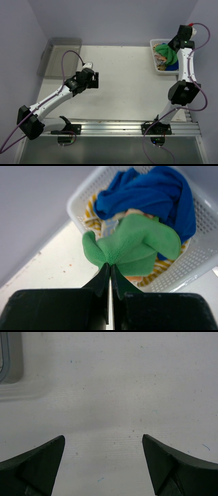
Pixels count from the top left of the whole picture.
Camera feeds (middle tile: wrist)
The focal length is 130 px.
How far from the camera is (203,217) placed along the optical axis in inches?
11.57

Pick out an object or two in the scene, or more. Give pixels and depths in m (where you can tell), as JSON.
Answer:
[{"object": "white basket", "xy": [201, 258], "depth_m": 0.293}, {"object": "green towel", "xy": [136, 246]}]

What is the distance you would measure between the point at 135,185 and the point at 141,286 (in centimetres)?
23.9

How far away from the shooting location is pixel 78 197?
0.370 meters

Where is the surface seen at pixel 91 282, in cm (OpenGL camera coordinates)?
(-1.3, -2.2, -9.0)

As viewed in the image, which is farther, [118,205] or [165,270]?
[165,270]

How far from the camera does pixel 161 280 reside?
33.4cm

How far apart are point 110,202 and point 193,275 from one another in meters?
0.234

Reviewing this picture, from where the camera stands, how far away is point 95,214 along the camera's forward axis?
0.358 m

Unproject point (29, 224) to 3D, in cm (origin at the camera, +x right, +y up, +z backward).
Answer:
(-25.1, 7.9, -40.6)

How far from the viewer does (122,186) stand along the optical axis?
1.028 feet

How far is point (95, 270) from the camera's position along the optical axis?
454mm

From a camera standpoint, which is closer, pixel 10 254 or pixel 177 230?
pixel 177 230

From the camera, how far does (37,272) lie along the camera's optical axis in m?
0.532

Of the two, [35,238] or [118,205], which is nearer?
[118,205]

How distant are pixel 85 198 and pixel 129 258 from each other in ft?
0.951

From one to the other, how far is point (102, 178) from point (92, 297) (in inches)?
14.95

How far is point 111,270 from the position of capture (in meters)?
0.121
